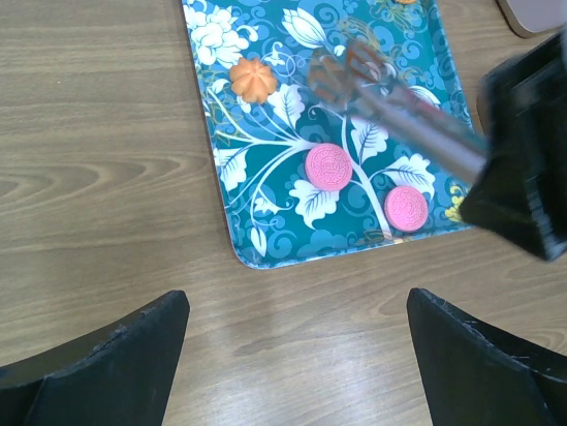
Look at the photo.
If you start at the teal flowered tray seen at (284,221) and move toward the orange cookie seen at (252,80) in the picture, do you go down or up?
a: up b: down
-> a: up
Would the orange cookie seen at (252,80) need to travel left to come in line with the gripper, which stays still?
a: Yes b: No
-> b: No
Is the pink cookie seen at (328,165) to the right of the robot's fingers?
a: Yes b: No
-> a: Yes
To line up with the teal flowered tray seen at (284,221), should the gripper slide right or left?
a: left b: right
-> a: left
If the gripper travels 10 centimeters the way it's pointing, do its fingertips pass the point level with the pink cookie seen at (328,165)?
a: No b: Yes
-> a: No
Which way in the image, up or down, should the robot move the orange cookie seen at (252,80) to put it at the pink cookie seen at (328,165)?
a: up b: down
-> b: down
